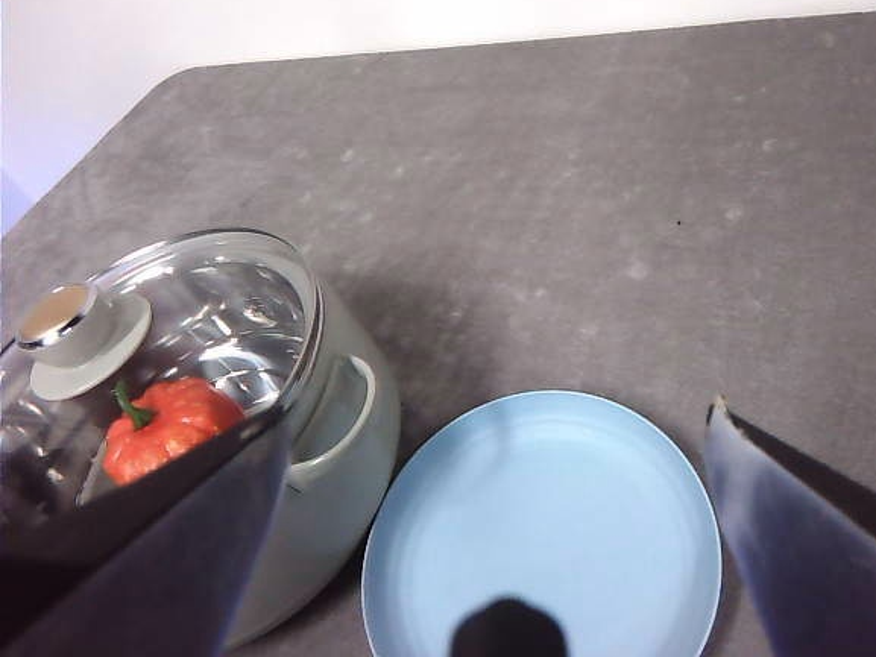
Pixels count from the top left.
| sideways and up-down TCP shift to the blue plate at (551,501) | right: 1.3 in, down: 7.7 in |
| left or right from the jaws to the lid at (234,301) | left |
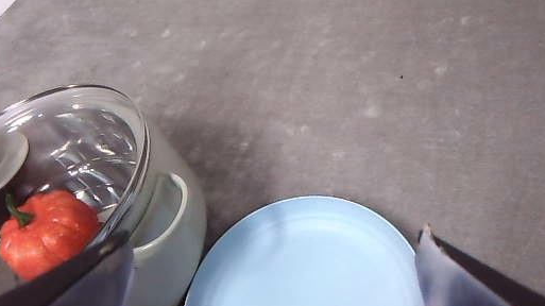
| sideways and up-down TCP shift to the blue plate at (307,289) | right: 1.1 in, down: 7.3 in |
